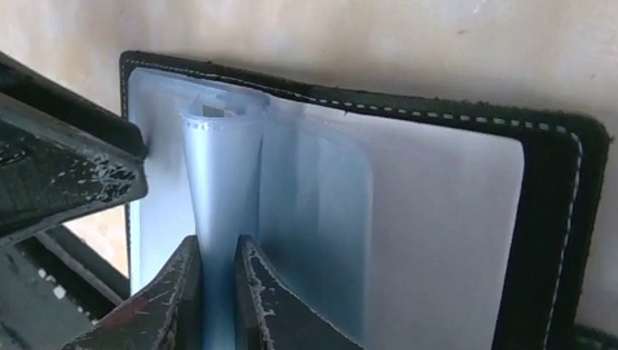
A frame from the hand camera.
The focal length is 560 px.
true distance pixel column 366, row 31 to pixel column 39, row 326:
25.4 cm
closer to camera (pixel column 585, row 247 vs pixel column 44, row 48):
pixel column 585, row 247
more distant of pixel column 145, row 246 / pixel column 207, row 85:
pixel column 145, row 246
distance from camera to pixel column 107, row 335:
8.0 cm
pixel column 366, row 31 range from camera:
13.7 cm
